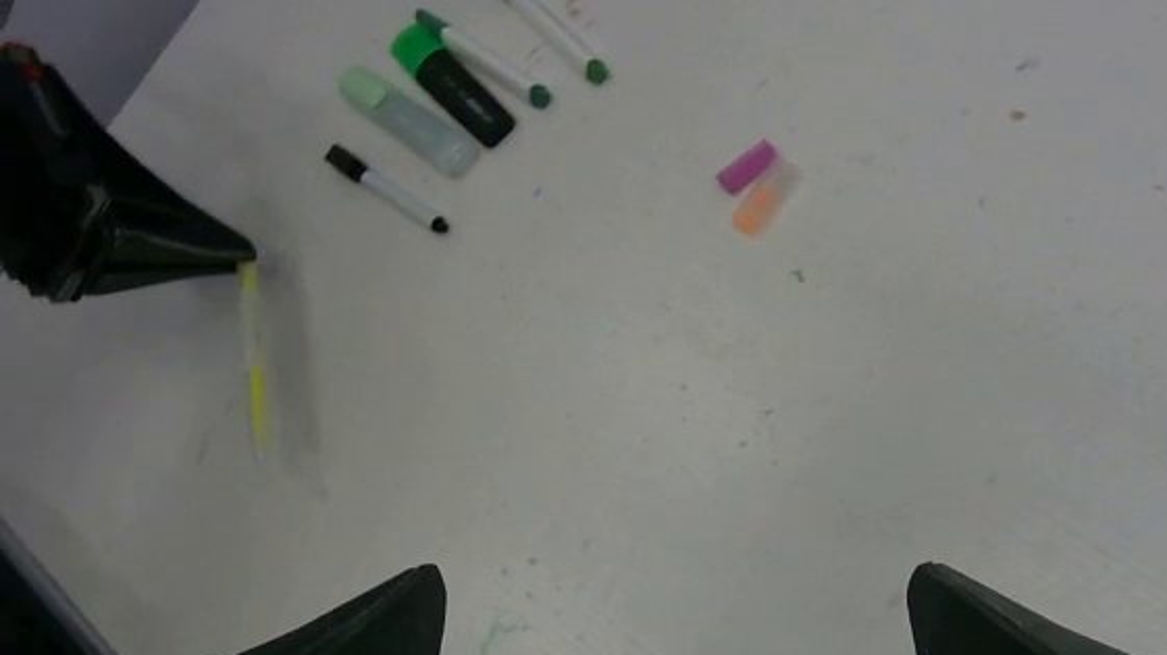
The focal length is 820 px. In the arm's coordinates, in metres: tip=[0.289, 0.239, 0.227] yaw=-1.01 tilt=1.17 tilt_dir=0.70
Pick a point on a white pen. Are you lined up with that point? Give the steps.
White pen: pixel (412, 208)
Where the gripper would land if lowered vertically: (833, 618)
Error right in the picture: about -0.227 m
Error up in the picture: about 0.234 m
Picture right, in the arm's axes = (cos(yaw), sin(yaw)) = (cos(-1.01), sin(-1.01)) = (0.532, -0.847)
Picture up, in the arm's axes = (-sin(yaw), cos(yaw)) = (0.847, 0.532)
Move = error right * picture right + error up * picture up = -0.227 * (0.532, -0.847) + 0.234 * (0.847, 0.532) = (0.077, 0.317) m
Target = tip + move = (0.289, 0.239) + (0.077, 0.317) = (0.366, 0.556) m
Length of the move = sqrt(0.077^2 + 0.317^2) = 0.326 m
Lined up (within 0.02 m)? 0.326 >= 0.02, so no
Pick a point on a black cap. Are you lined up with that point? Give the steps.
Black cap: pixel (340, 156)
Where the gripper would land if lowered vertically: (833, 618)
Error right in the picture: about -0.278 m
Error up in the picture: about 0.275 m
Picture right, in the arm's axes = (cos(yaw), sin(yaw)) = (cos(-1.01), sin(-1.01)) = (0.532, -0.847)
Picture up, in the arm's axes = (-sin(yaw), cos(yaw)) = (0.847, 0.532)
Move = error right * picture right + error up * picture up = -0.278 * (0.532, -0.847) + 0.275 * (0.847, 0.532) = (0.085, 0.382) m
Target = tip + move = (0.289, 0.239) + (0.085, 0.382) = (0.374, 0.621) m
Length of the move = sqrt(0.085^2 + 0.382^2) = 0.391 m
Lined up (within 0.02 m)? 0.391 >= 0.02, so no
